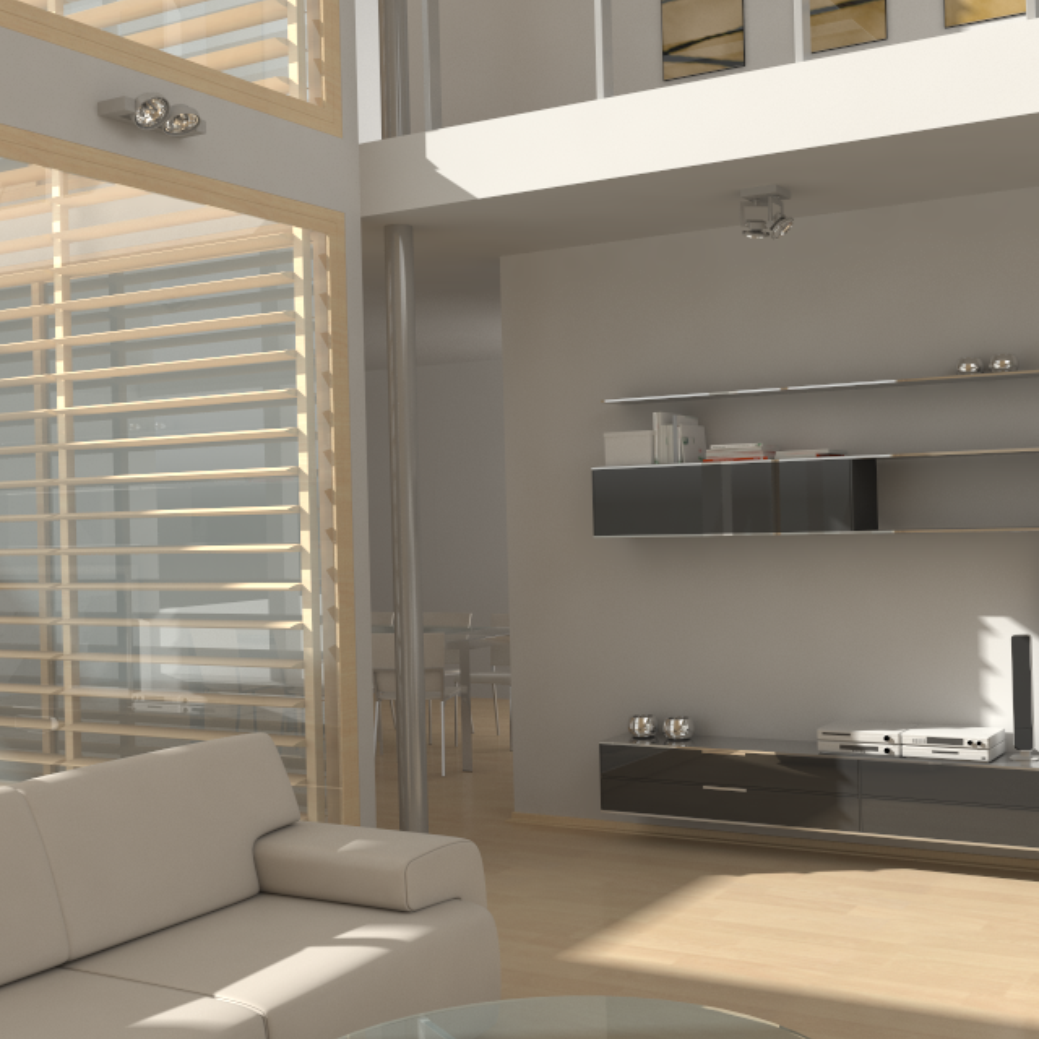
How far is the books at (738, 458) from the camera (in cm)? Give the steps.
Edge pixels: (704, 459), (773, 457)
Real size ~ 29.3 cm
Size in the image = sqrt((773 - 704)**2 + (459 - 457)**2) = 69 px
Focal length ~ 1440 px
Distance = focal length * real size / size in the image = 1440 * 29.3 / 69 = 611.5 cm
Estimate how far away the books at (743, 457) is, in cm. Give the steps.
Edge pixels: (705, 458), (773, 456)
Real size ~ 28.7 cm
Size in the image = sqrt((773 - 705)**2 + (458 - 456)**2) = 68 px
Distance = focal length * real size / size in the image = 1440 * 28.7 / 68 = 607.8 cm
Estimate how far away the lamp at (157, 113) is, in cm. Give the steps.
Edge pixels: (97, 104), (204, 128)
Real size ~ 37.1 cm
Size in the image = sqrt((204 - 97)**2 + (128 - 104)**2) = 110 px
Distance = focal length * real size / size in the image = 1440 * 37.1 / 110 = 485.7 cm
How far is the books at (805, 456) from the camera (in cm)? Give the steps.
Edge pixels: (775, 456), (844, 454)
Real size ~ 28.4 cm
Size in the image = sqrt((844 - 775)**2 + (456 - 454)**2) = 69 px
Distance = focal length * real size / size in the image = 1440 * 28.4 / 69 = 592.7 cm
